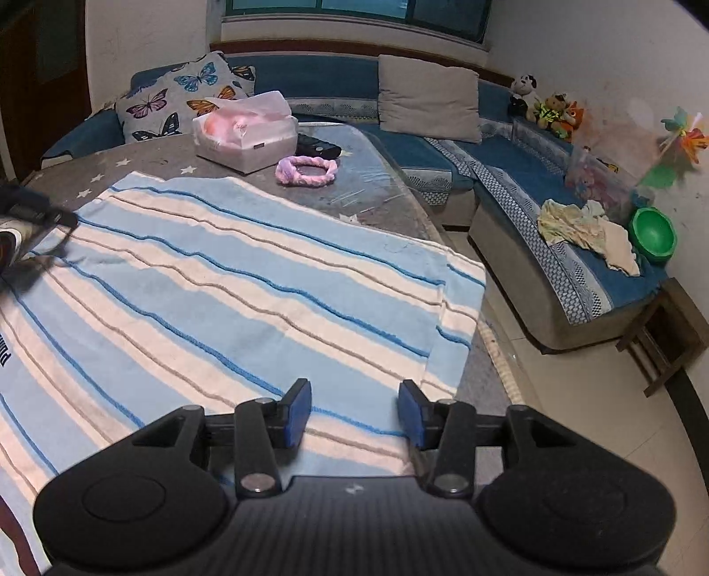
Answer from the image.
How much distance separates the camera from the surface at (333, 269)? Roughly is fine. Answer in a sentence. -> It's about 0.24 metres away.
What depth would a depth sensor at the camera report for the pink braided hairband at (306, 170)? Roughly is fine. Answer in a sentence. -> It's about 0.36 metres away.
How long would a straight line from the surface at (414, 402) to the blue sofa at (523, 190) be? Roughly is fine. Answer in a sentence. -> My estimate is 1.38 metres.
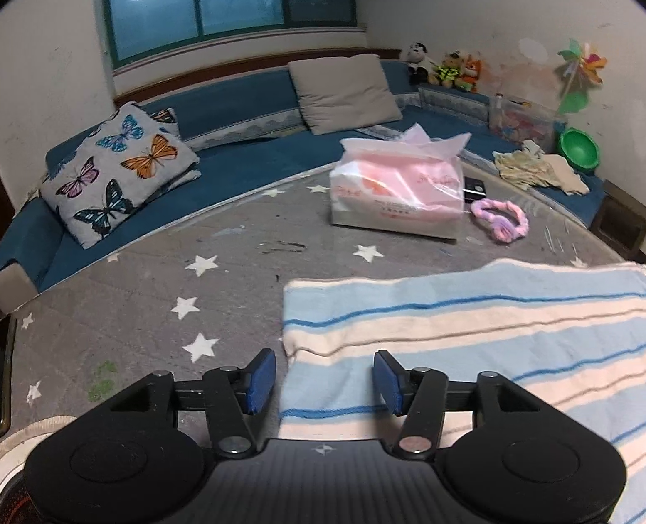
How much distance separates the camera from the butterfly pillow at (116, 168)? Roughly is fine. Answer in a sentence. -> It's about 0.99 metres away.
What depth would a depth sensor at the camera report for the pink tissue pack at (400, 189)? Roughly is fine. Answer in a sentence. -> It's about 0.26 metres away.
How long would a straight line from the pink tissue pack at (400, 189) to the butterfly pillow at (116, 168) be? Roughly is fine. Answer in a sentence. -> My estimate is 1.19 metres.
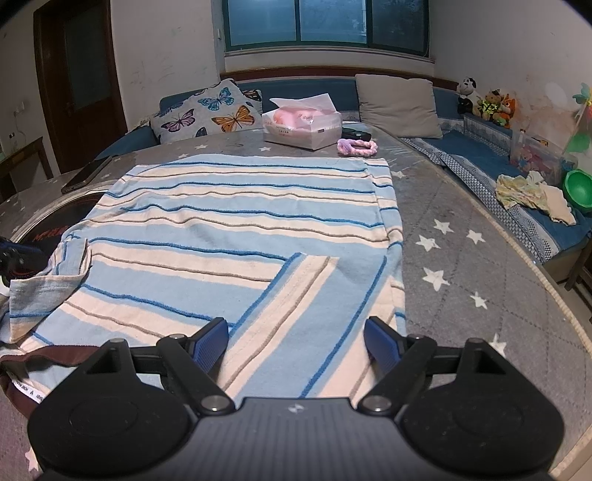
How much distance separates the camera from the surface at (238, 126)? Roughly is fine. Answer in a sentence. -> It's about 1.41 metres away.
What depth would a depth sensor at the camera report for the star-patterned table at (463, 259)? Roughly is fine. Answer in a sentence. -> It's about 0.21 metres away.
How long would a straight line from the surface at (312, 331) to the star-patterned table at (463, 259) be? Roughly is fine. Answer in a sentence. -> My estimate is 0.16 metres.
